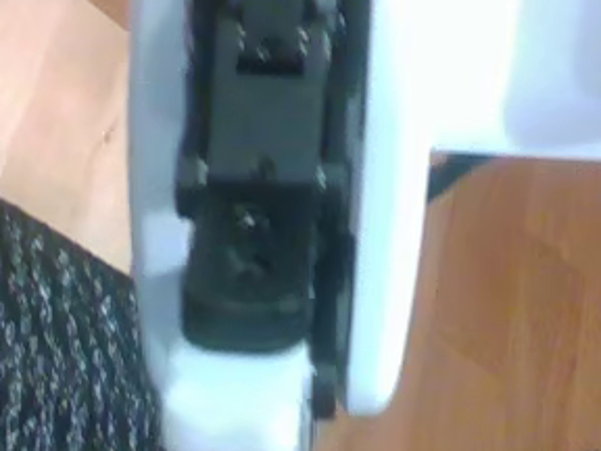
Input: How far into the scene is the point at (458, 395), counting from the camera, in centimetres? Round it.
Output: 219 centimetres
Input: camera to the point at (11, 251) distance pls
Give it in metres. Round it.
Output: 0.52 metres
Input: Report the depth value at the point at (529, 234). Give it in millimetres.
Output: 2464 millimetres
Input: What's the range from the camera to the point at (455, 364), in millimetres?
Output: 2202 millimetres
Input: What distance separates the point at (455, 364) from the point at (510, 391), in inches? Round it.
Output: 6 inches
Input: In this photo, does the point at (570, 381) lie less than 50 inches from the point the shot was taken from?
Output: No
